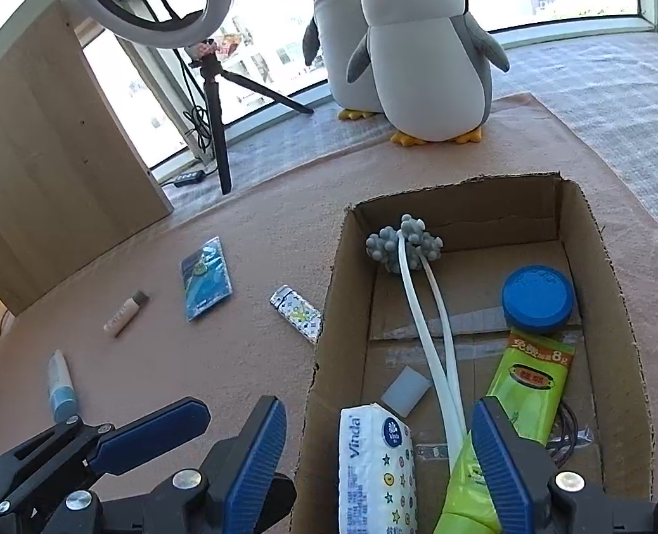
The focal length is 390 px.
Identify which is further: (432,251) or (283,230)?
(283,230)

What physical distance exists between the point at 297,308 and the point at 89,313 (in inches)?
15.41

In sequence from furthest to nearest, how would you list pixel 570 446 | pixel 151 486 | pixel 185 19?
pixel 185 19, pixel 151 486, pixel 570 446

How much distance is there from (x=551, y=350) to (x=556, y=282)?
4.7 cm

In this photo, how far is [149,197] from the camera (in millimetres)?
562

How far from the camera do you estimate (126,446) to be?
0.14 m

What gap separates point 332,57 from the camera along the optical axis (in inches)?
18.42

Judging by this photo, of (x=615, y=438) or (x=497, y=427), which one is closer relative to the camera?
(x=497, y=427)

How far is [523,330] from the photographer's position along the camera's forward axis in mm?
229

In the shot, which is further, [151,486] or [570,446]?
[151,486]

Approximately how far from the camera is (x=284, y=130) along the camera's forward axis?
0.60 metres

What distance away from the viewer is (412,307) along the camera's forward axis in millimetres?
227

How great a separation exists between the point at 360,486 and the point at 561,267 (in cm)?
20.7

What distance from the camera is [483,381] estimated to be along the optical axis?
227 mm

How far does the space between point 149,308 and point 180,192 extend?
9.77 inches

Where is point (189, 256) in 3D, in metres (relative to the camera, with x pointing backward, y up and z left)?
(-0.458, 0.015, 0.171)

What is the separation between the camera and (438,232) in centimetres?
29.1

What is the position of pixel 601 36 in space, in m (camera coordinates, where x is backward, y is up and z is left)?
(-0.484, 0.435, -0.464)

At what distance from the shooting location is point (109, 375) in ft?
1.31

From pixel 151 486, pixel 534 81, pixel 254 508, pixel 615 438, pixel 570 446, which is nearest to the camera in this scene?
pixel 254 508

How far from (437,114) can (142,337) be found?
40.4cm

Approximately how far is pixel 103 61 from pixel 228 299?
1.635ft

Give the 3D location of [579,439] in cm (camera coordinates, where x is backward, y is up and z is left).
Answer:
(-17.6, -9.8, -14.3)
